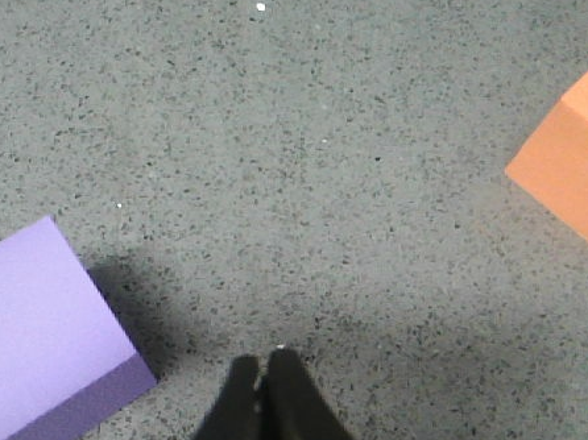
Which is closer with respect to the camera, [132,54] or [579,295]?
[579,295]

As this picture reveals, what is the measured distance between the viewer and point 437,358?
278 millimetres

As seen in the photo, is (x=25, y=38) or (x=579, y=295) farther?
(x=25, y=38)

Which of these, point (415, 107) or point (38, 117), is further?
point (415, 107)

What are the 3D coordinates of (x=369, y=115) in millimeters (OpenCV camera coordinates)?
(37, -52, 322)

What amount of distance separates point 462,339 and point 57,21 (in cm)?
24.9

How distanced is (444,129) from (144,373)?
18.5cm

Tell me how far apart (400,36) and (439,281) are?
0.437 ft

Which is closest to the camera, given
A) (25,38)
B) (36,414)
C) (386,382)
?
(36,414)

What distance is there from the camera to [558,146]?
0.911ft

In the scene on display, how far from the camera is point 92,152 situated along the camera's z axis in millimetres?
301

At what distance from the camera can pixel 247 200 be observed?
29.9cm

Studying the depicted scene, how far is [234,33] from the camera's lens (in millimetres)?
334

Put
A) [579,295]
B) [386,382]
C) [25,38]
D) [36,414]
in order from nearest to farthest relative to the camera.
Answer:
[36,414]
[386,382]
[579,295]
[25,38]

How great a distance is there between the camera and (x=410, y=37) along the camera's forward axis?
1.124ft

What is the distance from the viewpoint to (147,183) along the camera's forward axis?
29.8cm

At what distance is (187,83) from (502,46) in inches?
6.46

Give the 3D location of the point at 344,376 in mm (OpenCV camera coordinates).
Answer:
(21, 65, 272)

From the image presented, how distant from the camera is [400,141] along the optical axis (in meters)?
0.318

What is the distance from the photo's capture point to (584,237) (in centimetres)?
30.5

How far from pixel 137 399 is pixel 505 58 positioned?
0.807 ft

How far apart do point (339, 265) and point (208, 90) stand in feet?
0.357

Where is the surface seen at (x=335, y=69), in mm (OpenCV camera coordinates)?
(21, -76, 331)
